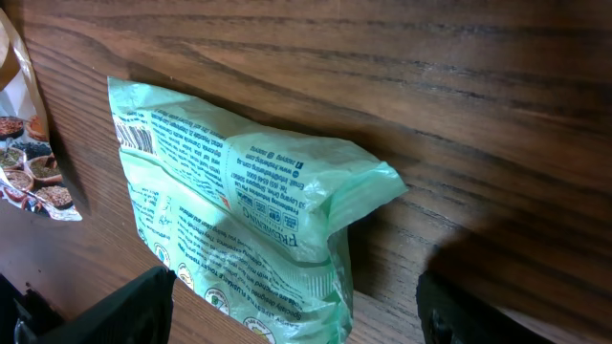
1. How far are the tips of the gripper jaws from the teal packet in cm? Tell me briefly.
About 3.5 centimetres from the teal packet.
2. In the wrist camera, up or down from the end effector centerline, how far is the barcode in cm? Tell me briefly.
About 3.3 centimetres up.
3. Tell me which way, left or right, the TCP should go for the barcode. Tell me briefly.
Left, judging by the image.
4. Does the TCP fall short of the barcode after 3 centimetres along its heading? Reply YES or NO.
YES
